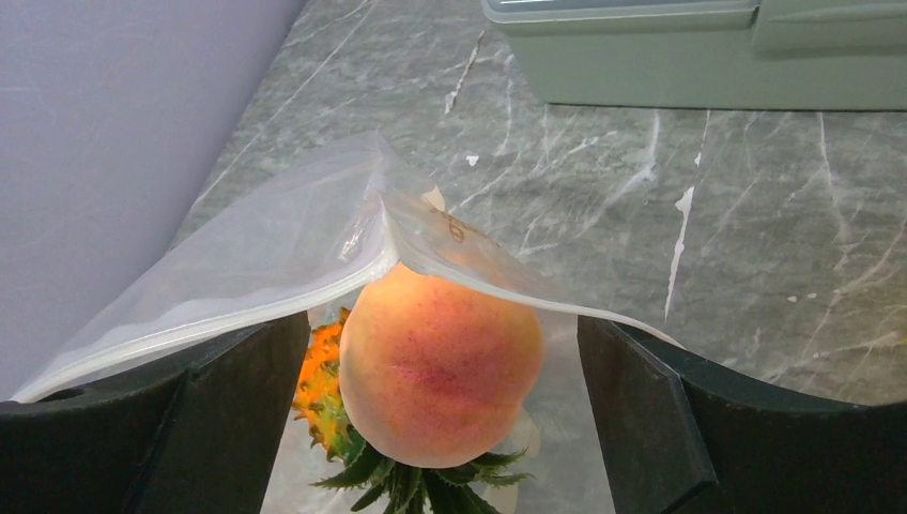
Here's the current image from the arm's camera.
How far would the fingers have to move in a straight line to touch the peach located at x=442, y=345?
0.4 inches.
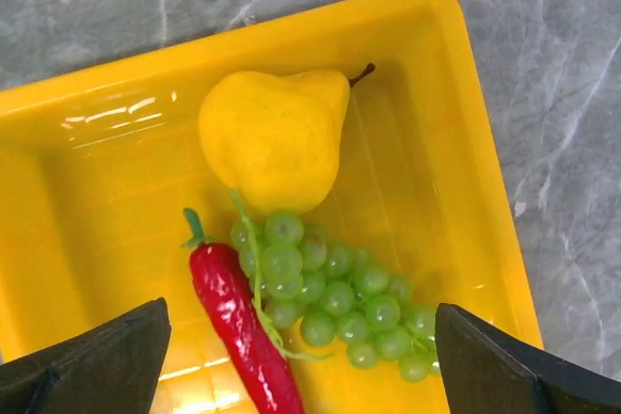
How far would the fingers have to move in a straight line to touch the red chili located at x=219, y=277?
4.1 inches.
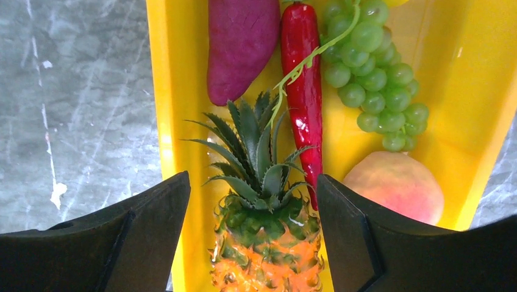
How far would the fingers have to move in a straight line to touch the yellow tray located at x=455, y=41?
8.0 inches.
